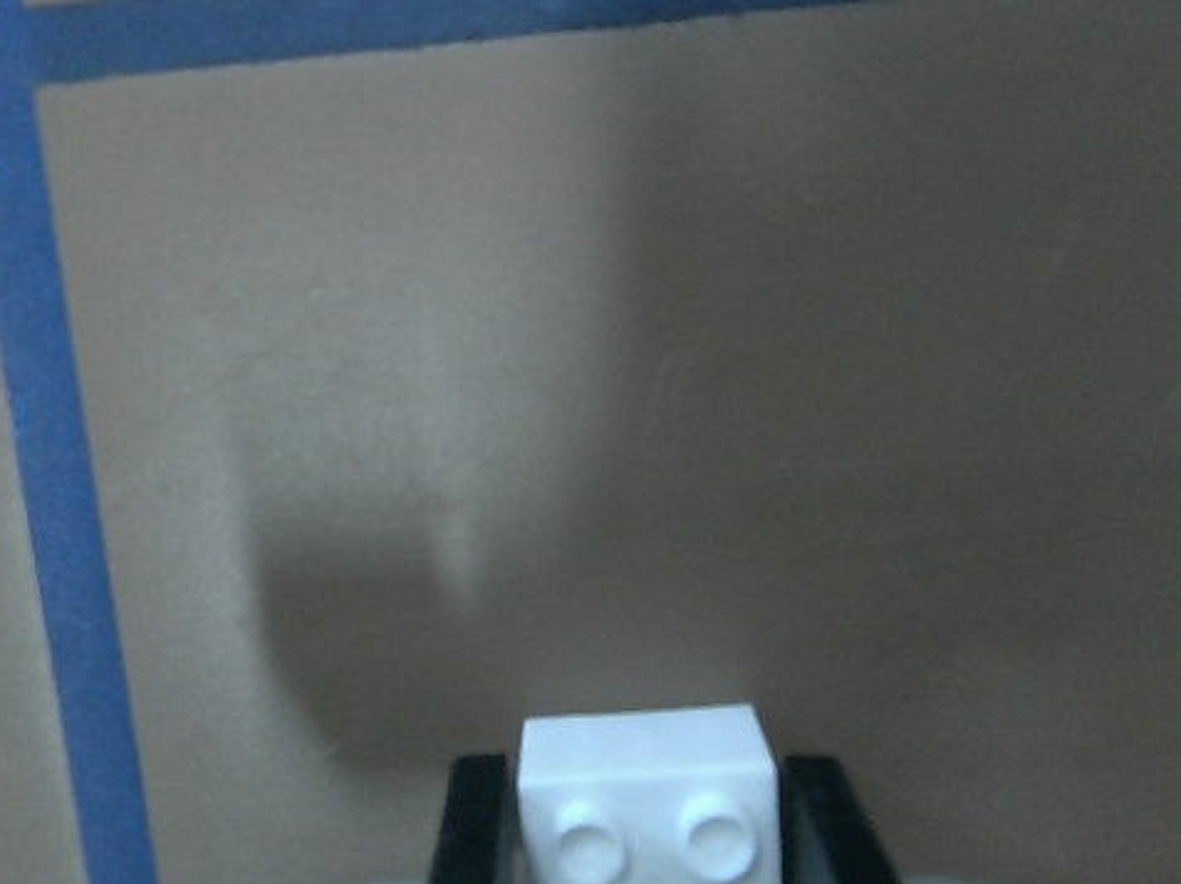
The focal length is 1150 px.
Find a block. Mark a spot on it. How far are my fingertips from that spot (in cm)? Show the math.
Where the fingertips would meet: at (657, 811), depth ~ 16.0 cm
Block: at (647, 810), depth ~ 14.5 cm
Forward = object depth - fingertip depth = 14.5 - 16.0 = -1.5 cm
Right of the fingertips ~ -0.2 cm
Down from the fingertips ~ -0.6 cm
Straight-line distance = sqrt(forward**2 + right**2 + down**2) = sqrt((-1.5)**2 + (-0.2)**2 + (-0.6)**2) = 1.6 cm
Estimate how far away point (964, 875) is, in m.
0.166
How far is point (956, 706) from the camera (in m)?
0.163
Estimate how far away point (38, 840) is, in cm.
16.7
